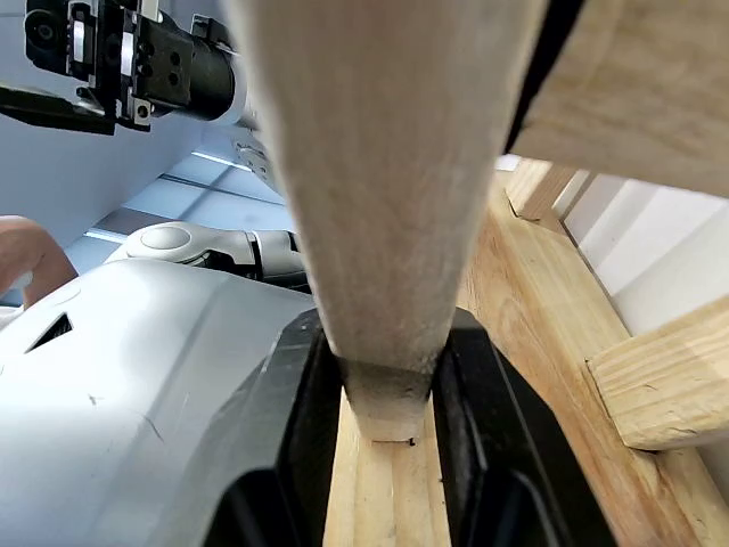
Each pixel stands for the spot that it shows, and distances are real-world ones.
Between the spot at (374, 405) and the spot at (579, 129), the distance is 7.1 cm.
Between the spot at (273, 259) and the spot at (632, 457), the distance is 34.6 cm.
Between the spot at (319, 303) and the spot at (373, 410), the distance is 4.4 cm.
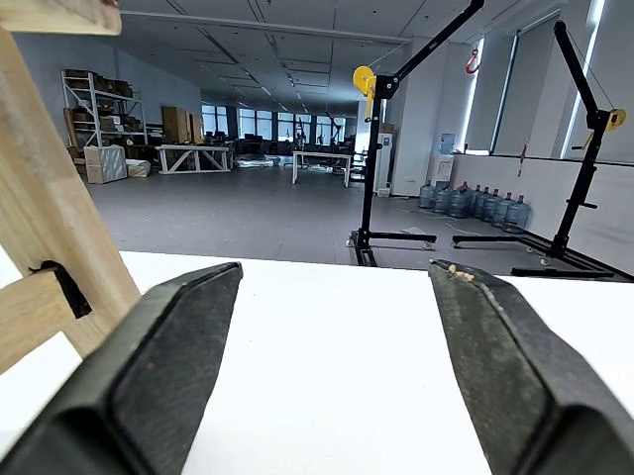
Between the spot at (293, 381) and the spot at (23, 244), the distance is 18.0 cm.
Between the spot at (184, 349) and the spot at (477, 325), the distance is 6.7 cm.
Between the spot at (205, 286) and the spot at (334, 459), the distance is 15.7 cm.
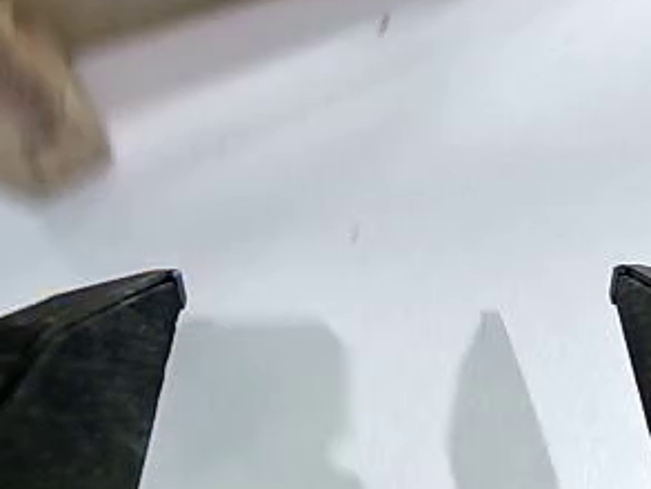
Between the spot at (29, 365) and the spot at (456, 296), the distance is 9.1 cm.
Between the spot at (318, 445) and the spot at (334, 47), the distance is 9.5 cm.
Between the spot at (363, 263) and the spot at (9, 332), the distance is 8.3 cm.
